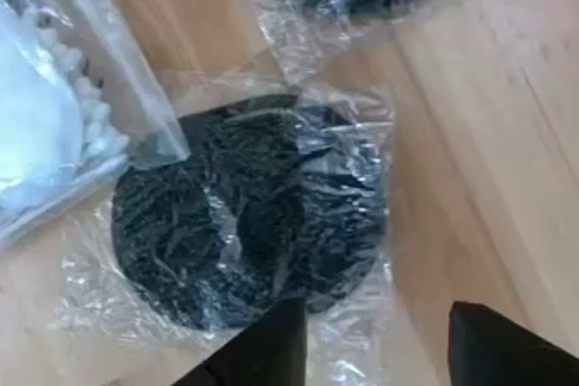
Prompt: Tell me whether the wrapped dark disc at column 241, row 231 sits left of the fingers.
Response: yes

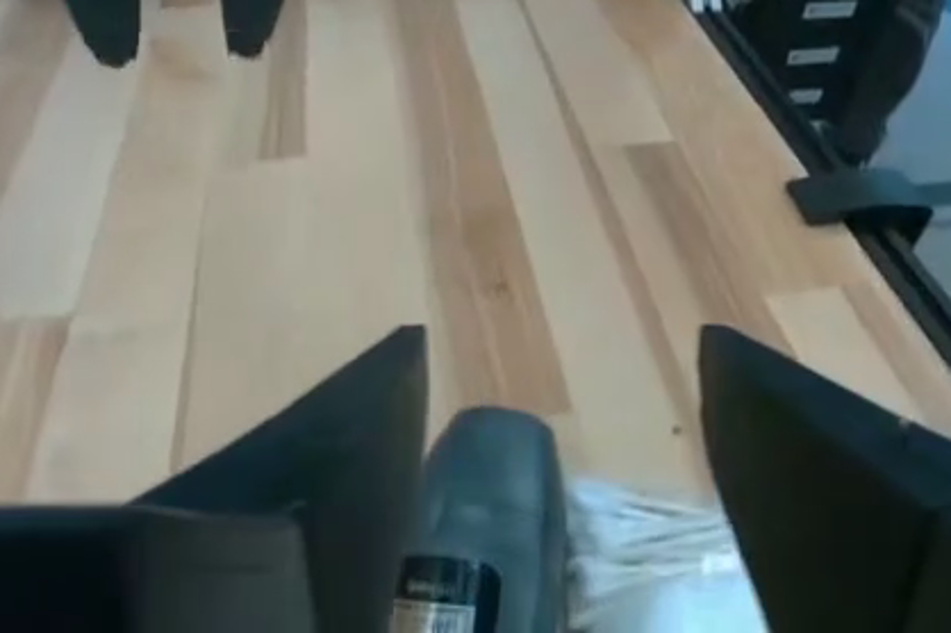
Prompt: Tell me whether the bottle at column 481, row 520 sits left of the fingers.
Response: yes

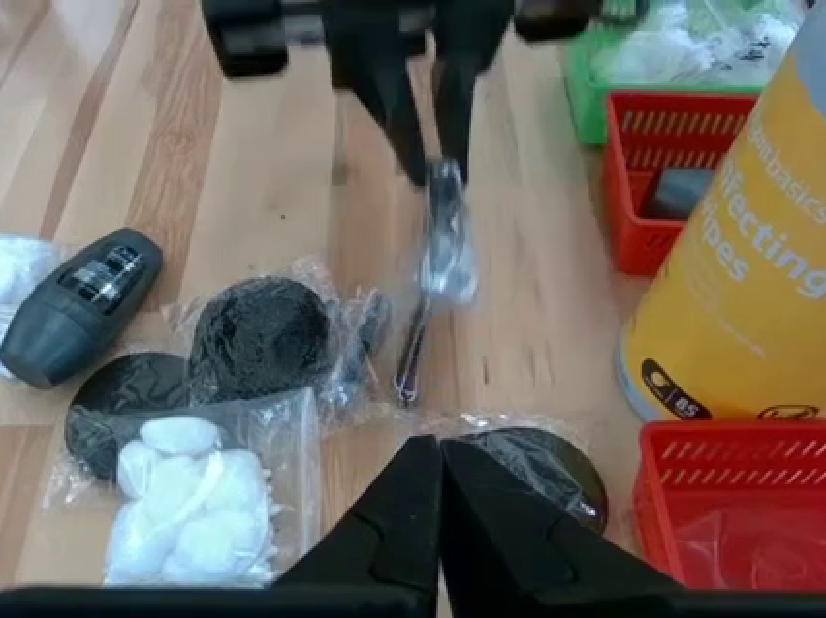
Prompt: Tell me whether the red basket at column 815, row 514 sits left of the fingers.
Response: no

